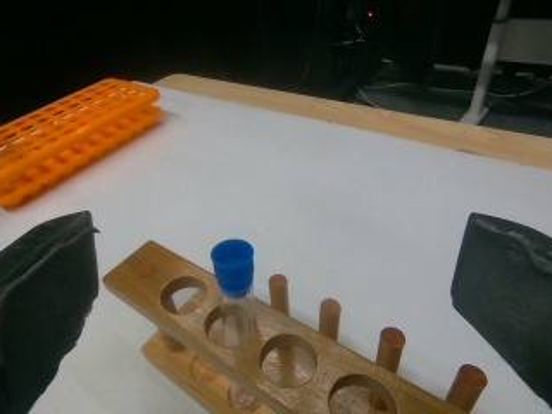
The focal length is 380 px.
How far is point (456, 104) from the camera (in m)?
1.713
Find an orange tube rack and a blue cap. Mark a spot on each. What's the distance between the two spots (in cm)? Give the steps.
Orange tube rack: pixel (47, 144), depth ≈ 42.1 cm
Blue cap: pixel (232, 254), depth ≈ 14.2 cm
Offset in the image plane ≈ 22.9 cm
Depth offset = 42.1 - 14.2 = 27.9 cm
Straight-line distance = √(offset in the image plane² + depth offset²) = √(22.9² + 27.9²) = 36.1 cm
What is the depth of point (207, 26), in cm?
163.1
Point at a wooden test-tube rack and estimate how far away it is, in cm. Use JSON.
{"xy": [332, 371], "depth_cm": 14.2}
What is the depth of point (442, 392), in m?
0.209
